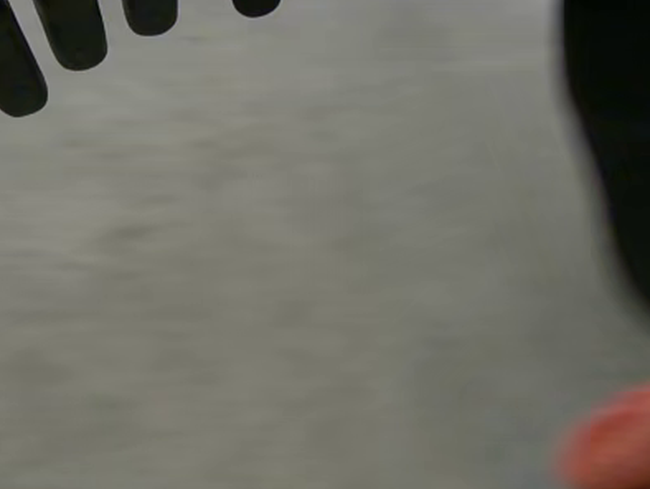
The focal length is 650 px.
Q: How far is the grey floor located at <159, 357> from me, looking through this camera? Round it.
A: The depth is 69cm.
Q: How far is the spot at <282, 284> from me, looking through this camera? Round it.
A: The depth is 83cm.
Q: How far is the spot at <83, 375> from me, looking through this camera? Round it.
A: The depth is 63cm.
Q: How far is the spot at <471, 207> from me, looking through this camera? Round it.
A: The depth is 116cm.
